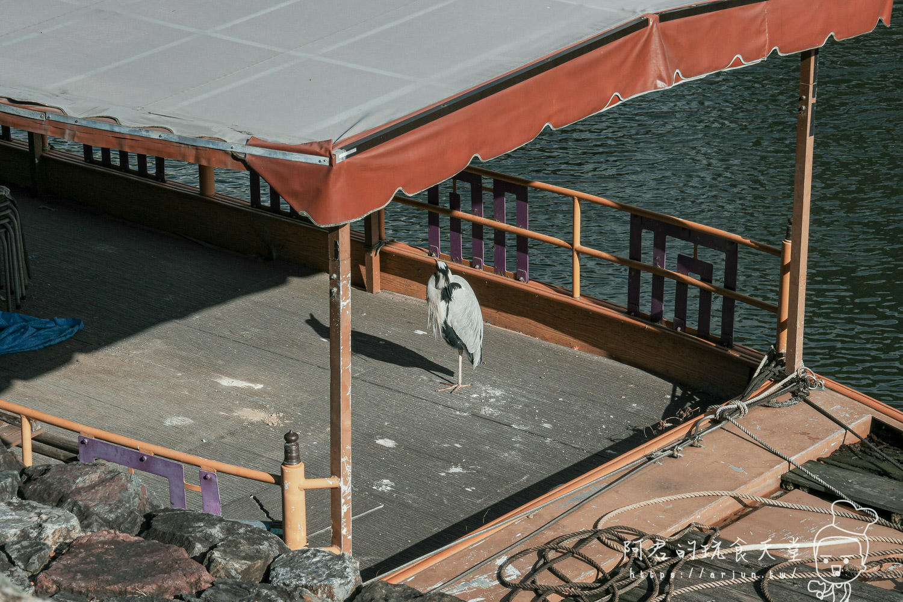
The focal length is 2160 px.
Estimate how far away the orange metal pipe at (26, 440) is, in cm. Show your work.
Edges: (26, 415), (27, 466)
Actual size ≈ 33.6 cm
Size in the image = √((27 - 26)² + (466 - 415)²) = 51 px
Depth = focal length × actual size / size in the image = 2160 × 33.6 / 51 = 1423.1 cm
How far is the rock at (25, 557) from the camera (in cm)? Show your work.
Edges: (3, 551), (53, 551)
Actual size ≈ 25.8 cm
Size in the image = 53 - 3 = 50 px
Depth = focal length × actual size / size in the image = 2160 × 25.8 / 50 = 1114.6 cm
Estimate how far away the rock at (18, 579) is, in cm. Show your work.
Edges: (8, 567), (34, 591)
Actual size ≈ 17.2 cm
Size in the image = √((34 - 8)² + (591 - 567)²) = 35 px
Depth = focal length × actual size / size in the image = 2160 × 17.2 / 35 = 1061.5 cm
